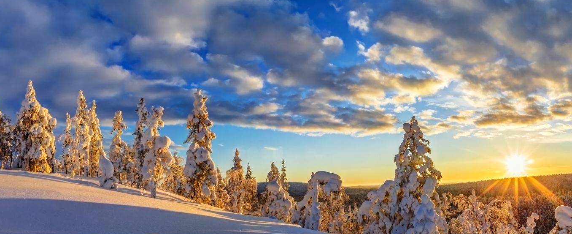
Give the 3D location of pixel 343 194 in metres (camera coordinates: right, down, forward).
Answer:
(6.31, 8.69, 45.25)

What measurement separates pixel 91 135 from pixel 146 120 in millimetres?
17805

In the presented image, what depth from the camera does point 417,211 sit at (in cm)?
2320

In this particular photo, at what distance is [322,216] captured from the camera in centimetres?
4005

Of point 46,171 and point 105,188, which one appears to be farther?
point 46,171

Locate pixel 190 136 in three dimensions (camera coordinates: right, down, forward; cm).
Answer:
(-773, 163, 3241)

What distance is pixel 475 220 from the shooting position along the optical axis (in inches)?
1226

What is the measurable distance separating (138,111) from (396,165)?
2628cm

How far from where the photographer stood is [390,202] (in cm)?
2482

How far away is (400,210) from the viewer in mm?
24048

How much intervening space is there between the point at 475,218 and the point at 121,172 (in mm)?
42679

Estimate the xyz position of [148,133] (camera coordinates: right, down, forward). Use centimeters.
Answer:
(-1289, 161, 3753)

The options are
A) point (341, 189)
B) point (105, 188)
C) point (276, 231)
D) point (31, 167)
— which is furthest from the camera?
point (31, 167)

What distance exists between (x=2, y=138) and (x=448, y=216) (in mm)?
59969

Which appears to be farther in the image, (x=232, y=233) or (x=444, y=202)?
(x=444, y=202)

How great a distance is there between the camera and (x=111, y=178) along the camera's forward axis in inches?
1175

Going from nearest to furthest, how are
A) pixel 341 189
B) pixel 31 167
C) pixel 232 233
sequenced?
pixel 232 233
pixel 341 189
pixel 31 167

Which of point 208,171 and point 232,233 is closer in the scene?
point 232,233

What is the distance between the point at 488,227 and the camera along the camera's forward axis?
111 feet

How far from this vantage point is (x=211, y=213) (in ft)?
70.4

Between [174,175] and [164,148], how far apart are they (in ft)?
98.1

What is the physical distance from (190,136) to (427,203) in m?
18.5

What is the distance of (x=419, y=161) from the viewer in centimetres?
2405
